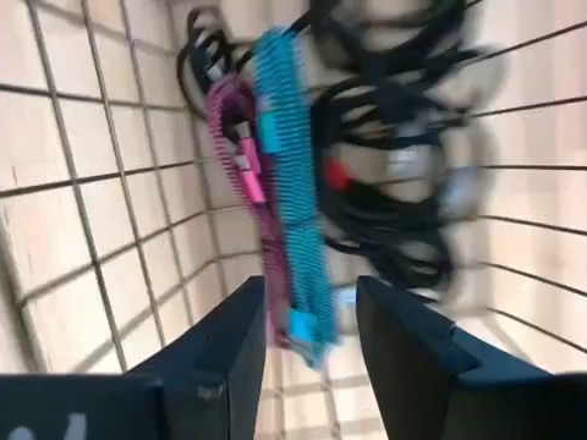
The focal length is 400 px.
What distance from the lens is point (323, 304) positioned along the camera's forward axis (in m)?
0.21

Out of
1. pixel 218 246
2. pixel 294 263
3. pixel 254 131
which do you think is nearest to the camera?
pixel 254 131

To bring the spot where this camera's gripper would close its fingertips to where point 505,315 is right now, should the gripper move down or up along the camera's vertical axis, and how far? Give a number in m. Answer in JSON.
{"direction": "down", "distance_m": 0.038}

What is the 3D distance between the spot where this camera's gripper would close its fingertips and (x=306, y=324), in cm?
10.6

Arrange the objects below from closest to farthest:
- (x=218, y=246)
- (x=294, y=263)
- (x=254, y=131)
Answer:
(x=254, y=131), (x=294, y=263), (x=218, y=246)

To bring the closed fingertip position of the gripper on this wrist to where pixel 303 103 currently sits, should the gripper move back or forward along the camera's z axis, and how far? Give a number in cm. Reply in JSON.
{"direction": "forward", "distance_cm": 6.1}

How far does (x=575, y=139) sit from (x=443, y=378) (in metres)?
0.22

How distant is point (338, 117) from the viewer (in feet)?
0.65

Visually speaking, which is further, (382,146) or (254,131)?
(382,146)

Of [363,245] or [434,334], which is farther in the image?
[363,245]

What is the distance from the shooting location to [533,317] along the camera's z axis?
24.3 cm

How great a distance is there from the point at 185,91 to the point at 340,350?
17.2cm

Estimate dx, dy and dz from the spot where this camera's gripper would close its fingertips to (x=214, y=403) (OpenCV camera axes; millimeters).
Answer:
(-16, 3, -62)

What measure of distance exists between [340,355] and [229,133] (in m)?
0.15

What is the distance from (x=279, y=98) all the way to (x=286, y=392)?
6.88 inches

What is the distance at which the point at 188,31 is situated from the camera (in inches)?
7.78

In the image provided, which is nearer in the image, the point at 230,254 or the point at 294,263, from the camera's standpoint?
the point at 294,263

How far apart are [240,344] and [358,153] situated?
0.536 ft

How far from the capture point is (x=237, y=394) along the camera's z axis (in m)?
0.06

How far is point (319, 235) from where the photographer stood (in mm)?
196

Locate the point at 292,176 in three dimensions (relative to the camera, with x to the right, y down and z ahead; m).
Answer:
(0.000, -0.019, 0.180)

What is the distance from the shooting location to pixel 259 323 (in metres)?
0.08

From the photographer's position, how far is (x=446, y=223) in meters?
0.22

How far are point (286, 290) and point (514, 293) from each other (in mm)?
137

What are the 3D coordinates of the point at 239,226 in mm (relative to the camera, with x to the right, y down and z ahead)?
(-31, 4, 222)

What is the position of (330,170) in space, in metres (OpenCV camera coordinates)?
(0.018, -0.025, 0.202)

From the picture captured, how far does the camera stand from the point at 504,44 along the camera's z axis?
211 millimetres
